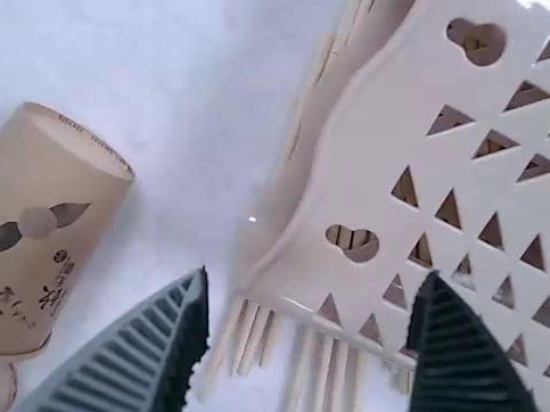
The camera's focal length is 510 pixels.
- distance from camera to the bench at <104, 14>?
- Estimated at 225mm.
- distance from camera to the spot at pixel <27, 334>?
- Estimated at 216mm.
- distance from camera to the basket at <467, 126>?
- Estimated at 169mm.
